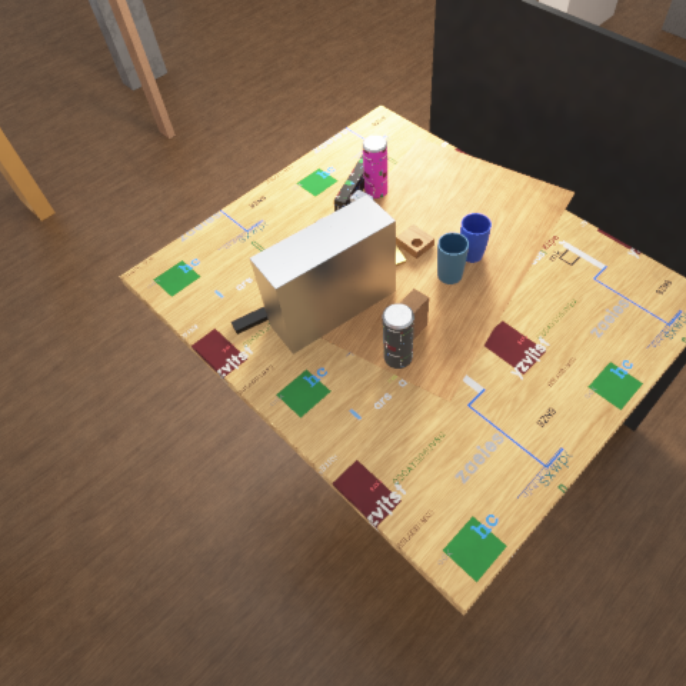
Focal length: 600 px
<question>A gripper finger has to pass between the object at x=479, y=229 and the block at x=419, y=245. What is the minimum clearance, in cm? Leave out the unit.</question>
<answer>5.4</answer>
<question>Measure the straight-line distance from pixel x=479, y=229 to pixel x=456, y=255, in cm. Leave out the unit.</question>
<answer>12.7</answer>
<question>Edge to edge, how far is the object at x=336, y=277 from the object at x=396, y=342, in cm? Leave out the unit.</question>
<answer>10.0</answer>
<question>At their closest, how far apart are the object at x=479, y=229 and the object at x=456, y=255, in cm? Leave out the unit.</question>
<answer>1.4</answer>
